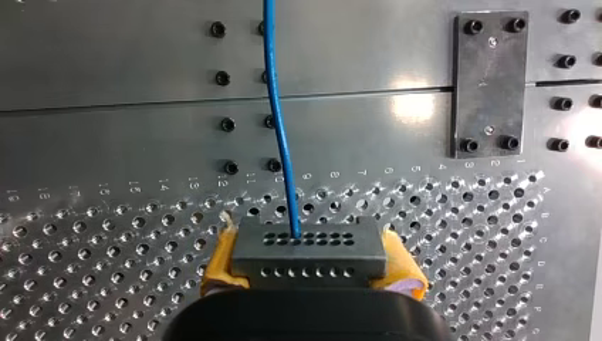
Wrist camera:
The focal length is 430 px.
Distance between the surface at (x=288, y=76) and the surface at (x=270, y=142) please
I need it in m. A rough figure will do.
It's about 0.05 metres.
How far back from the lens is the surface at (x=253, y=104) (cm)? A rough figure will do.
Roughly 29 centimetres from the viewpoint.
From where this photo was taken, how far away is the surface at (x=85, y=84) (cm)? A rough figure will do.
Looks like 28 centimetres.
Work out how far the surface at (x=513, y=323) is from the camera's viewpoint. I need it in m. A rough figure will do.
I'd estimate 0.35 metres.
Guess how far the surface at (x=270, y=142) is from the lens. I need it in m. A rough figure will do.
Roughly 0.30 metres.
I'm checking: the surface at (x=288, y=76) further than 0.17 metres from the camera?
Yep.
